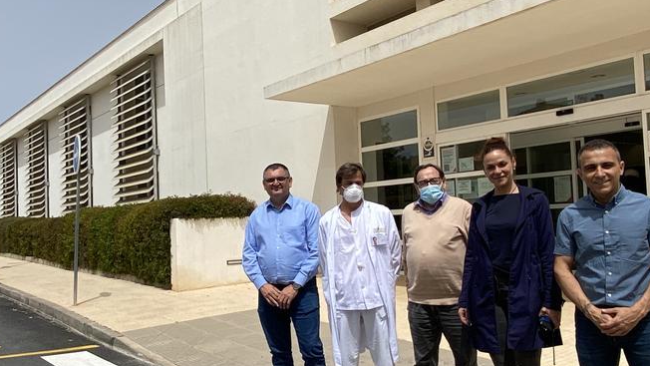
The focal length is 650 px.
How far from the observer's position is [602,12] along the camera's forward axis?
884 cm

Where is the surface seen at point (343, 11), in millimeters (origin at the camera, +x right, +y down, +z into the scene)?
(377, -3709, 14206)

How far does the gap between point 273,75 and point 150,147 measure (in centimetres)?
717

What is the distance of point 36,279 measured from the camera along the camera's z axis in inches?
609

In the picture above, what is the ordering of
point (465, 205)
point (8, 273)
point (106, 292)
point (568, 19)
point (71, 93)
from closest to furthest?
1. point (465, 205)
2. point (568, 19)
3. point (106, 292)
4. point (8, 273)
5. point (71, 93)

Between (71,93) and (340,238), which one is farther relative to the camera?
(71,93)

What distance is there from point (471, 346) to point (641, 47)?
728 cm

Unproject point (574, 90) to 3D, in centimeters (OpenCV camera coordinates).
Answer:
(395, -148, 1067)

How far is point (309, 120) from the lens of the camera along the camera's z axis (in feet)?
48.7

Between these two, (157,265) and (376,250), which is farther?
(157,265)

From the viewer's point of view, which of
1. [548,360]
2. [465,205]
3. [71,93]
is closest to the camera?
[465,205]

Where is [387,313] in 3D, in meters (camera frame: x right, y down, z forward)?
(0.42, 0.89, 4.47)

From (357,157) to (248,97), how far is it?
3.63m

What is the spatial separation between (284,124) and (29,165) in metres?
23.9

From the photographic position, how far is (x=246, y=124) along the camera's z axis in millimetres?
16557

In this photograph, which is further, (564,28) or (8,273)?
(8,273)

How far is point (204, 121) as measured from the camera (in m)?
18.2

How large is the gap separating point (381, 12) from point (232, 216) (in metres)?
5.68

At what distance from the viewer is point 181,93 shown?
62.9 ft

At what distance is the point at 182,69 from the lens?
62.8 feet

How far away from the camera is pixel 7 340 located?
8436mm

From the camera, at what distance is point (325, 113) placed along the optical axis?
14.5 meters

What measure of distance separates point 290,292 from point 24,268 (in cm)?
1676
